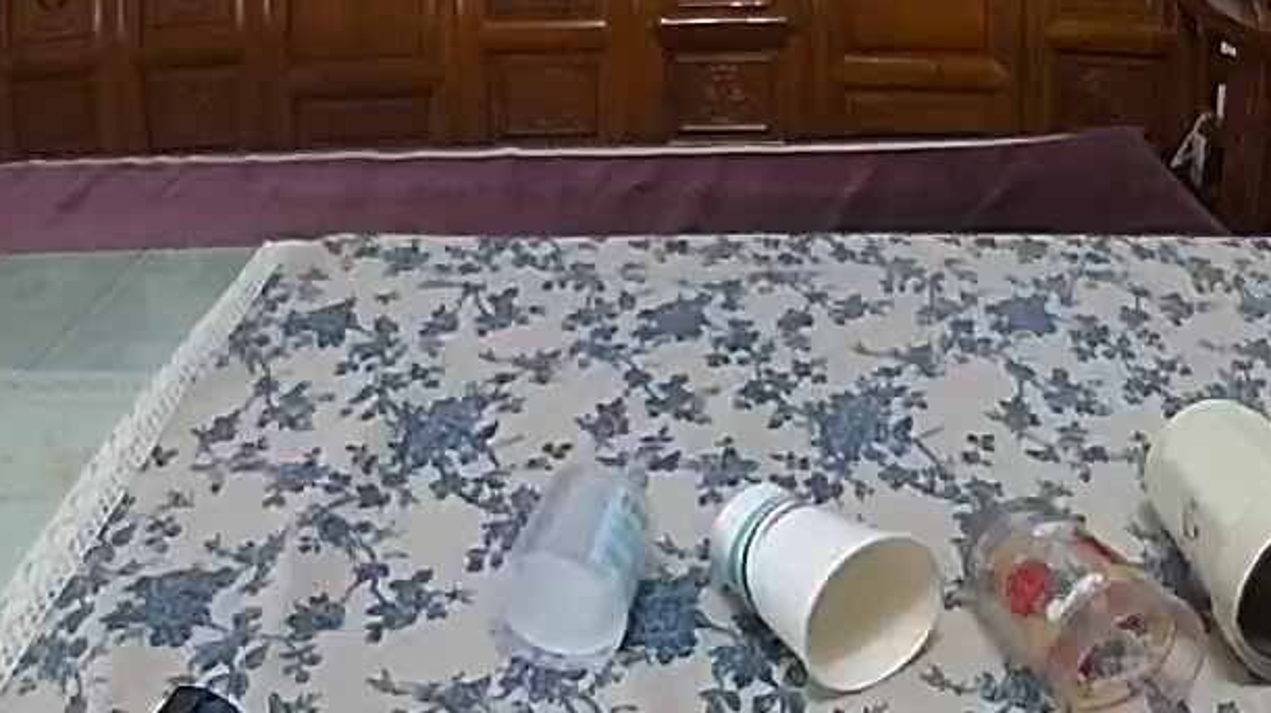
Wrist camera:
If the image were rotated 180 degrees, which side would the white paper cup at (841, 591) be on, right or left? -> Left.
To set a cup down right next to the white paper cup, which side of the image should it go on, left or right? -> Right.
